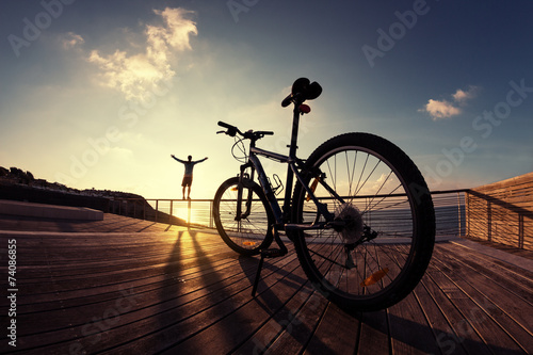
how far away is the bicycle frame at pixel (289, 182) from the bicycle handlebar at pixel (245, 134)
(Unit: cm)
~72.6 cm
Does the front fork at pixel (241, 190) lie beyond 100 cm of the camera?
yes
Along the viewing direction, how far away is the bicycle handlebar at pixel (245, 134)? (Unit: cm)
~232.6 cm
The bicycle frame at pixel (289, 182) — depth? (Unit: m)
~1.787 m
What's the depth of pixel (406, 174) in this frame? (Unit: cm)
~124.3 cm
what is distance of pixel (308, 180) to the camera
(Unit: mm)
~1650 mm
